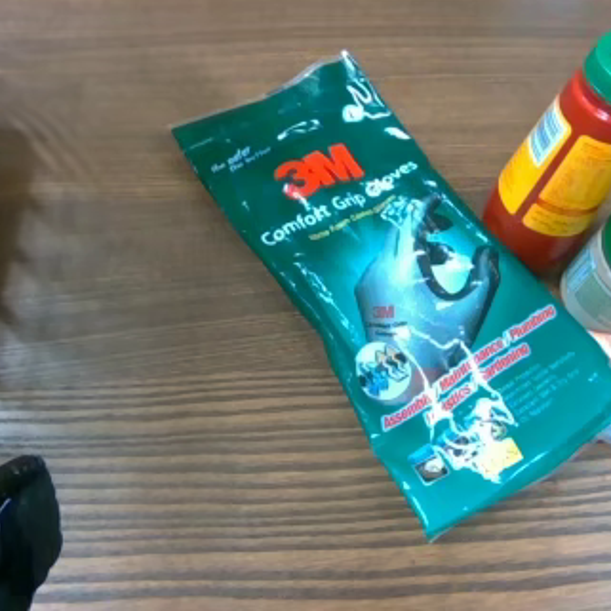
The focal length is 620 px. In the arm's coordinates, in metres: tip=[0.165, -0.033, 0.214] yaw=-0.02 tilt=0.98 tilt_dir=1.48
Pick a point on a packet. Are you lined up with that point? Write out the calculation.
Packet: at (482, 383)
Going straight down, the gripper lands at: (296, 576)
Gap right in the picture ≈ 0.090 m
Gap up in the picture ≈ 0.091 m
Picture right, in the arm's axes = (cos(yaw), sin(yaw)) = (cos(-0.02), sin(-0.02)) = (1.000, -0.020)
Picture up, in the arm's axes = (-sin(yaw), cos(yaw)) = (0.020, 1.000)
Move = gap right · picture right + gap up · picture up = 0.090 · (1.000, -0.020) + 0.091 · (0.020, 1.000) = (0.092, 0.089) m
Target = tip + move = (0.165, -0.033) + (0.092, 0.089) = (0.257, 0.056) m
Distance to move = √(0.092² + 0.089²) = 0.128 m
Lined up (within 0.02 m)? 0.128 ≥ 0.02, so no
